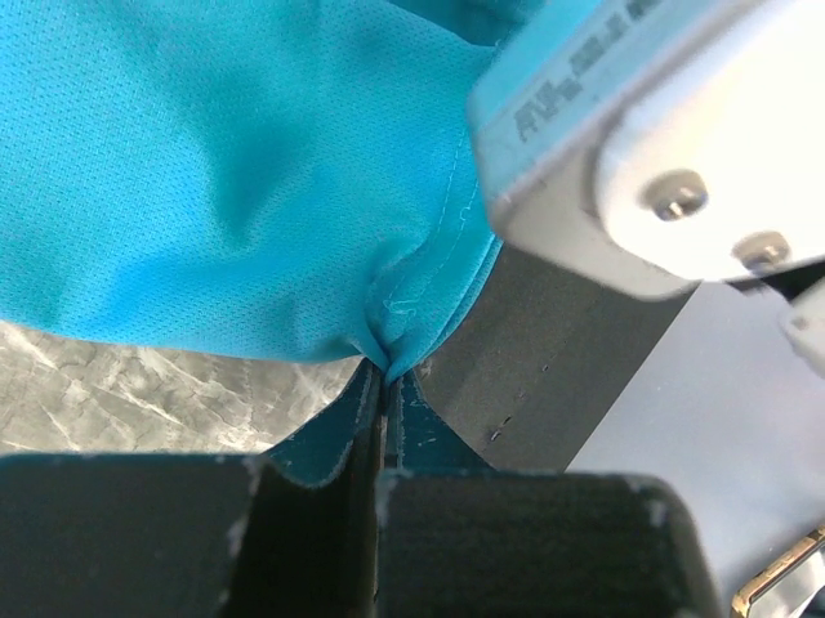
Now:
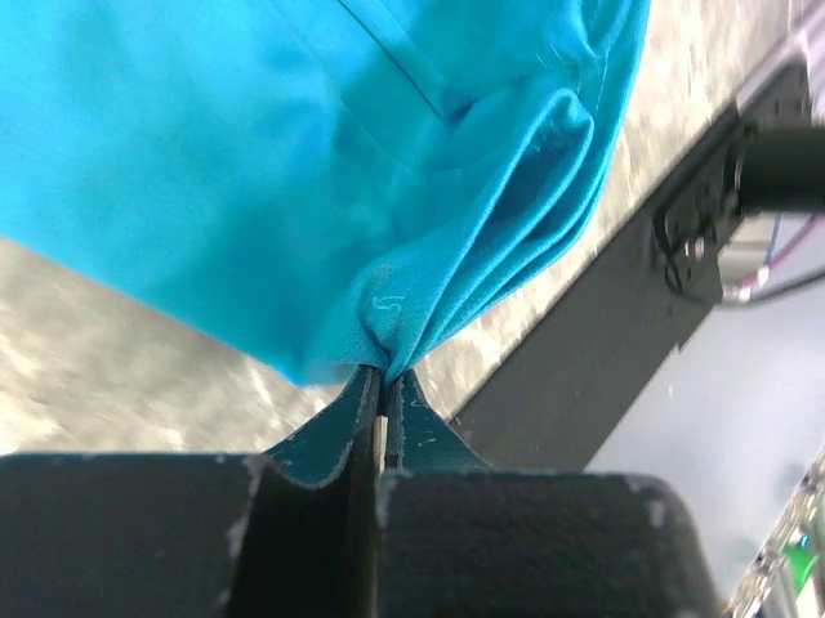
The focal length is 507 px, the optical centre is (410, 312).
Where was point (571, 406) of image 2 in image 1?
[595, 299]
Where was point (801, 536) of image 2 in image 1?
out of view
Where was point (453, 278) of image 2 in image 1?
moved
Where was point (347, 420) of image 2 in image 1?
on the gripper
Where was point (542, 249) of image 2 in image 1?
moved
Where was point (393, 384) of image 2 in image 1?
on the gripper
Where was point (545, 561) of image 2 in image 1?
on the gripper
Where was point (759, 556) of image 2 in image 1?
out of view
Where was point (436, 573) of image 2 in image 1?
on the gripper
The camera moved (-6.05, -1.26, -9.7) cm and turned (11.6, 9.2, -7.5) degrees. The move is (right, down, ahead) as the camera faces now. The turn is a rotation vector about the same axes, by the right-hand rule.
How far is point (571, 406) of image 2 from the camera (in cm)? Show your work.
Match in image 1: (595, 299)
Lens distortion: small
With the camera's turn undone = (595, 299) rotated by (-11.6, -9.2, 7.5) degrees = (503, 419)
Parallax in x = 503 − 571 = -68 px
Pixels from centre = 503 − 410 = 93 px
Depth = (focal length × move right − pixels from centre × move ahead) / parallax = (507 × (-6.05) − 93 × (-9.7)) / (-68) = (-3067.35 − (-902.1)) / (-68) = -2165.25 / (-68) = 31.8 cm
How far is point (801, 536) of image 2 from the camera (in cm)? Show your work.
Match in image 1: out of view, so can't triangulate
Estimated depth ≈ 61.7 cm
